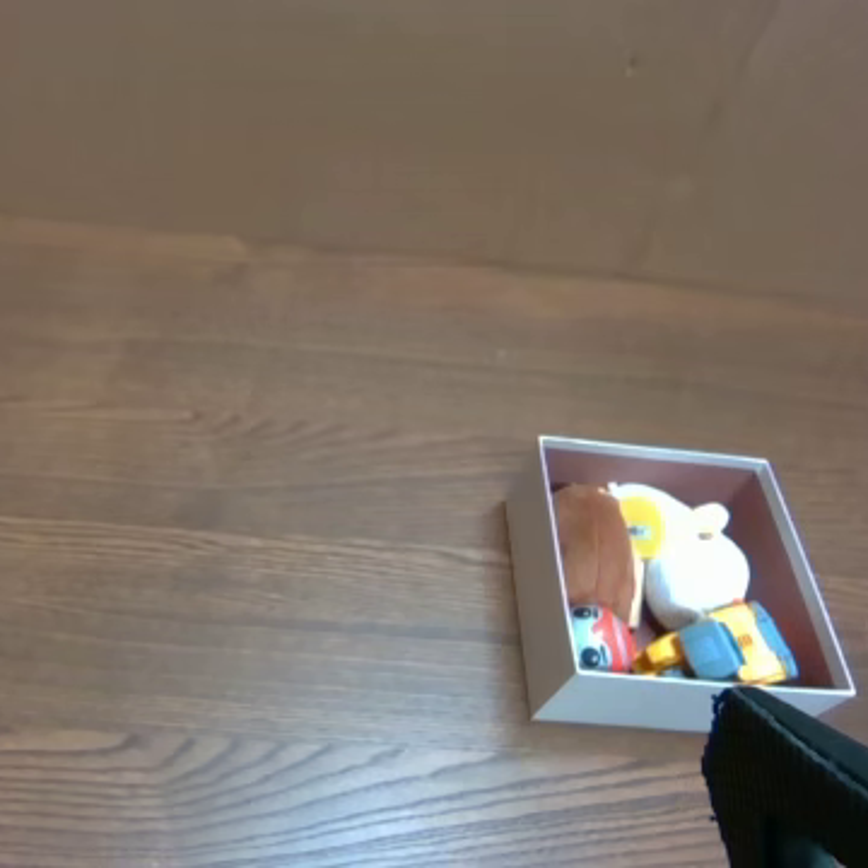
The length of the brown plush is what? I need it in centimeters. Answer in a sentence. -> I'd guess 9.0 cm.
